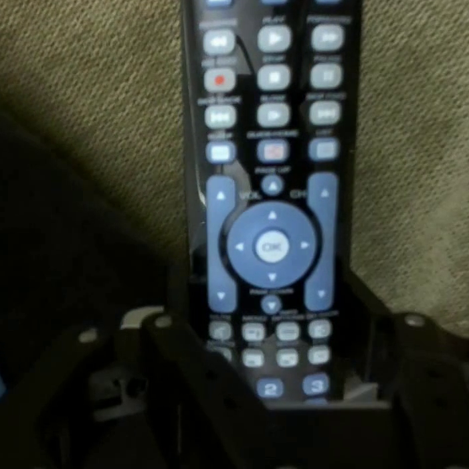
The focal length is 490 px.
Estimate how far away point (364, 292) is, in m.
0.145
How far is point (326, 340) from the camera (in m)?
0.151
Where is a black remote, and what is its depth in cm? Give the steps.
Pixel: (271, 36)
Edges: (186, 197), (351, 197)
Size in the image = 351 - 186 = 165 px
Actual size: about 4.8 cm
Distance = focal length * actual size / size in the image = 490 * 4.8 / 165 = 14.3 cm
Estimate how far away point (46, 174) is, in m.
0.190
